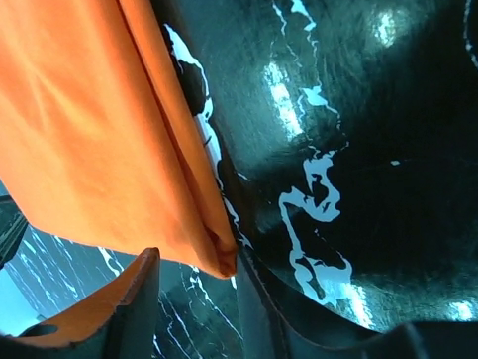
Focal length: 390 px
Euclidean distance, fingertips → the orange cloth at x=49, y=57 in centimeters?
Answer: About 9.1 centimetres.
